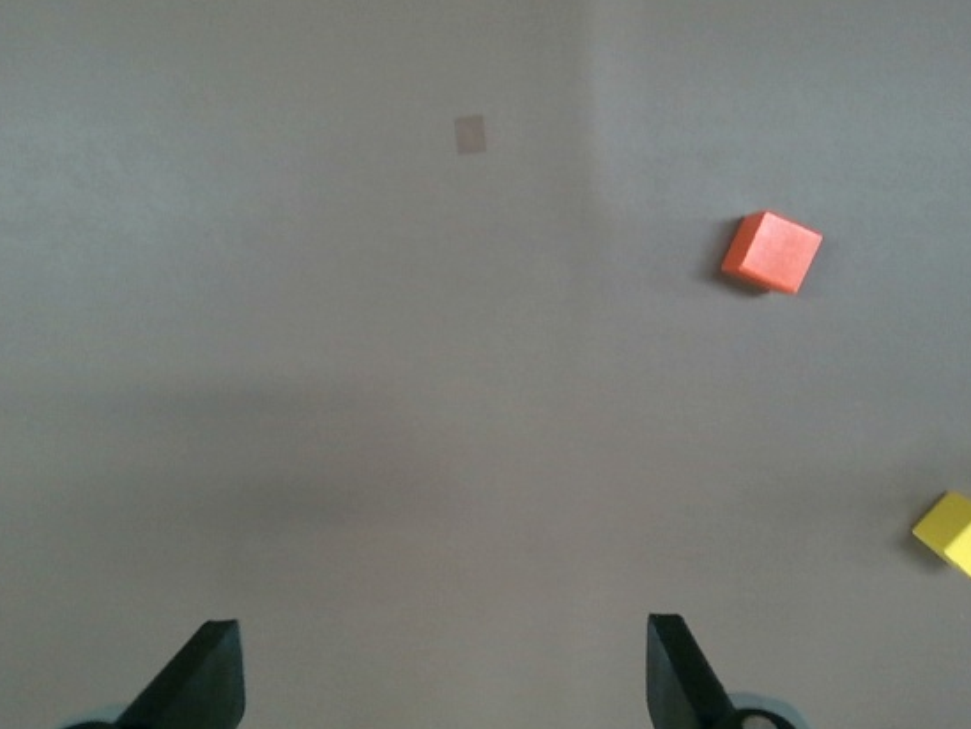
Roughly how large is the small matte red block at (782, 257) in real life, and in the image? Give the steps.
Actual size ≈ 5.9 cm
Edges: (737, 236), (807, 269)
Size in pixels = √((807 − 737)² + (269 − 236)²) = 77 px
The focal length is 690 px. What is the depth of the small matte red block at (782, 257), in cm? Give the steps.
Distance = focal length × actual size / size in pixels = 690 × 5.9 / 77 = 52.9 cm
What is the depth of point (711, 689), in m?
0.116
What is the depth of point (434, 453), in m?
0.595
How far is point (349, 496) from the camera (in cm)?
60.2
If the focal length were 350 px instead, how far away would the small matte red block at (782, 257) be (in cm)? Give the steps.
Distance = focal length × actual size / size in pixels = 350 × 5.9 / 77 = 26.8 cm
